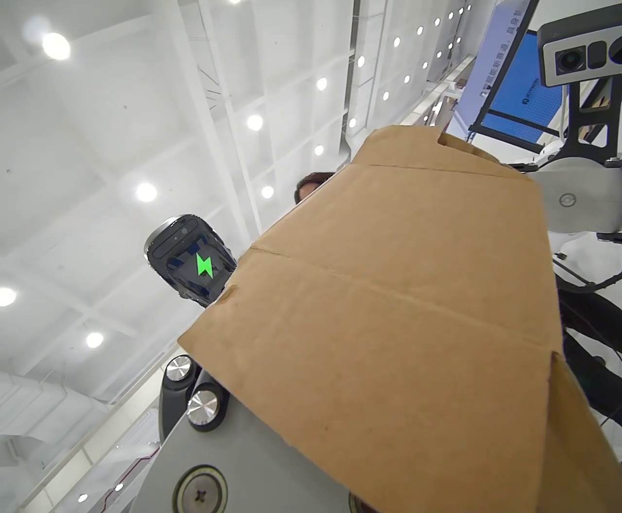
The spot at (66, 90) vs the spot at (213, 273): is the first one farther from the camera? Write 1 for yes and 0 for no.

1

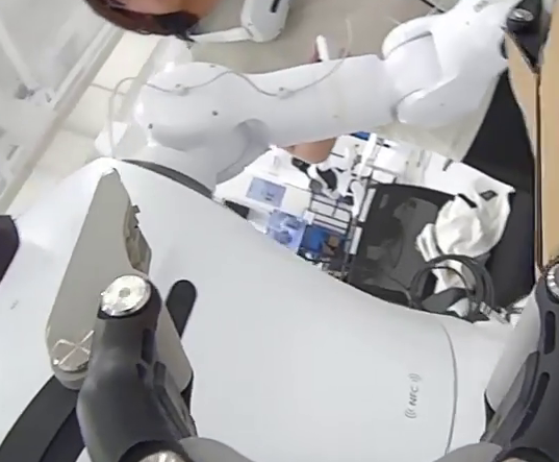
The spot at (548, 356) vs the spot at (319, 355): is the first one farther from the camera? Write 1 for yes and 0 for no.

0

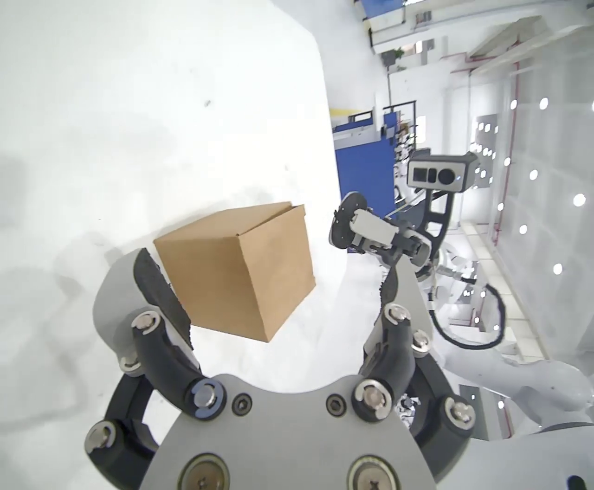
The spot at (297, 225) vs the spot at (487, 224): is the first one farther from the camera? Write 1 for yes and 0 for no.

0

